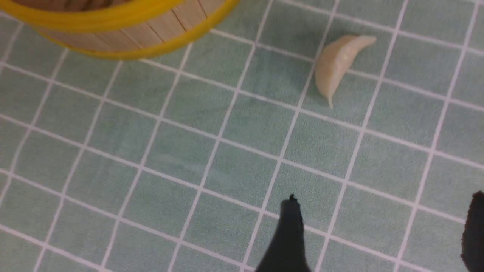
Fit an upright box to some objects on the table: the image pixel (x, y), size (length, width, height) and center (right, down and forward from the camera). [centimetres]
garlic clove: [336, 58], [5.6, 2.5, 2.5], [6.8, -5.2, 24.1] cm

